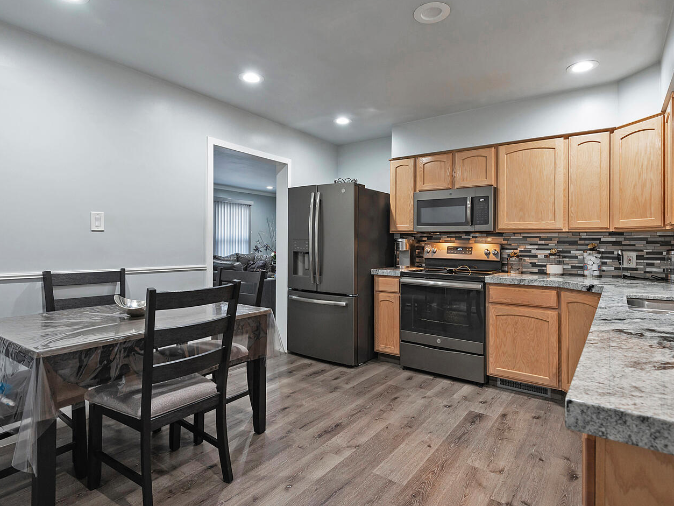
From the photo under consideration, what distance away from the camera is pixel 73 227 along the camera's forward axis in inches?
99.4

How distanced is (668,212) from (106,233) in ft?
12.3

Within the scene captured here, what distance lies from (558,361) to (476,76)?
220 cm

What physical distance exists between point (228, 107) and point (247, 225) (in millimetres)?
6330

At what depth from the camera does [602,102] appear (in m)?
3.20

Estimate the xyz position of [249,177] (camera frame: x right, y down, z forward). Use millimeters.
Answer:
(-1741, -1482, 7776)

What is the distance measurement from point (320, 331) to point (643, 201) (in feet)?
8.98

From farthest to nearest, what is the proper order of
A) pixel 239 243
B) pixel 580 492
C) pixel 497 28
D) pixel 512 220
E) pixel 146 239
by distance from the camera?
1. pixel 239 243
2. pixel 512 220
3. pixel 146 239
4. pixel 497 28
5. pixel 580 492

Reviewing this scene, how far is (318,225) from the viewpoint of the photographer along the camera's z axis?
3.83m

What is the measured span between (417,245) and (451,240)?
1.23 ft

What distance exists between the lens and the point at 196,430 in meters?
2.03

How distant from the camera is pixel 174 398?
1.72m

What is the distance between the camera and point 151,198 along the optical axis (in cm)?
297

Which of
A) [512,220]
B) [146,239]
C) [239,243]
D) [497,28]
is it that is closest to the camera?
[497,28]

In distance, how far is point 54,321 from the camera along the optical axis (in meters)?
1.89

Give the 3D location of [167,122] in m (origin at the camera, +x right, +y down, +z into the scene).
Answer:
(-1.34, -1.03, 3.06)

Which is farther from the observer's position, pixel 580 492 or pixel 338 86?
pixel 338 86

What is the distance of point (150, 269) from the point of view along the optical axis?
2.95 metres

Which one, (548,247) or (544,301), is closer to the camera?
(544,301)

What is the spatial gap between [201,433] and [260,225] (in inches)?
327

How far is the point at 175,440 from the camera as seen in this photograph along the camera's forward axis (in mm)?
2145

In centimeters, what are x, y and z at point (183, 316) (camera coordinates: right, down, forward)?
(-85, 35, 215)

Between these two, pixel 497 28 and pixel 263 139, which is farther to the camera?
pixel 263 139
